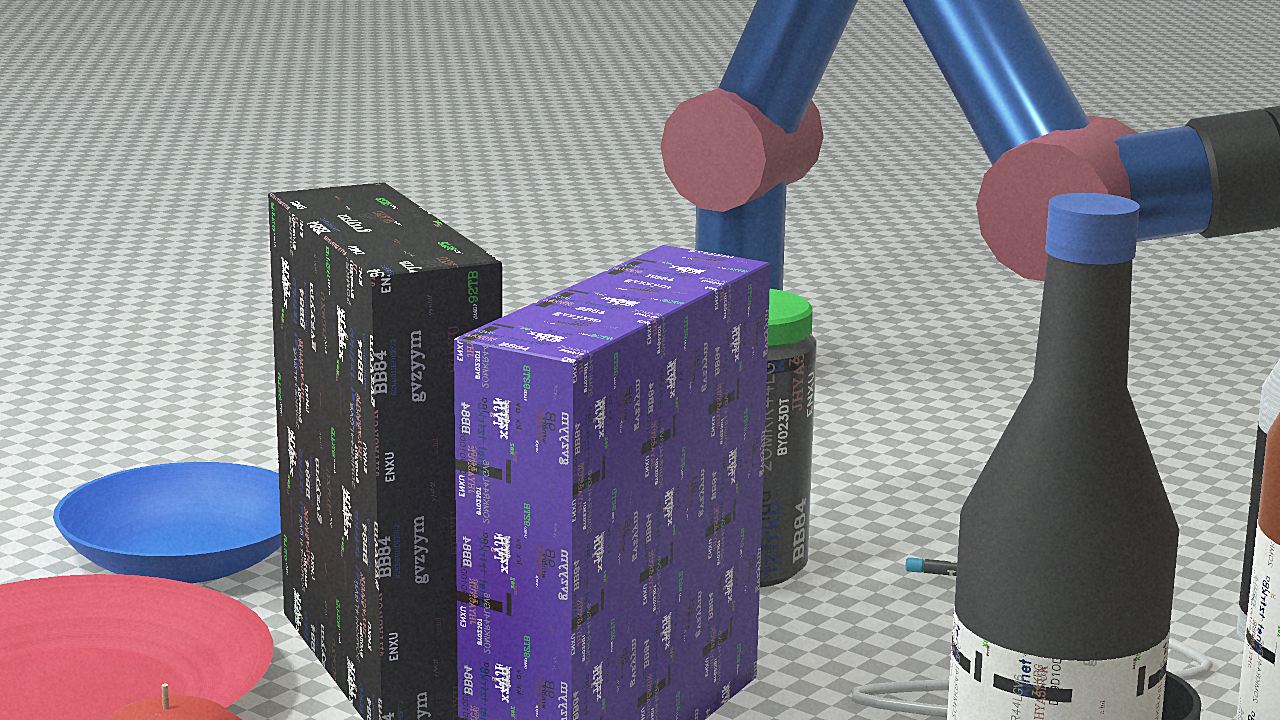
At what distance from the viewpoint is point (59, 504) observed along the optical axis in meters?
1.21

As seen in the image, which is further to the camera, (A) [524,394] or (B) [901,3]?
(B) [901,3]

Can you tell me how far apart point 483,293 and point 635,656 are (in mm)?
170

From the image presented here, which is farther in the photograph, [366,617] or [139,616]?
[139,616]

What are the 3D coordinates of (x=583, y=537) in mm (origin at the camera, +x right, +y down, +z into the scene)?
(-23, 72, 920)

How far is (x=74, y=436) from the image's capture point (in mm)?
1400

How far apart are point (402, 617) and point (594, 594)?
0.374 feet

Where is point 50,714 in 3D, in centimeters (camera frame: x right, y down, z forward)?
(-27.0, 16.3, 104.0)

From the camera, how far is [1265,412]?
1.11m

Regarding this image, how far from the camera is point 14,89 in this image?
2.40 m

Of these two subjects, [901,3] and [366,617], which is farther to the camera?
[901,3]

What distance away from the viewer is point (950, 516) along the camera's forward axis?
1296 millimetres

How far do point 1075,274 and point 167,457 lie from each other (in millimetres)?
752

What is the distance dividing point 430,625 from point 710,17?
196.9cm

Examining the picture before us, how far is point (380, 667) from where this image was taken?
1011 mm

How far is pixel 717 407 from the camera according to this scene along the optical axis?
1.01 m

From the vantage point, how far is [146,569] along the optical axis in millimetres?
1156
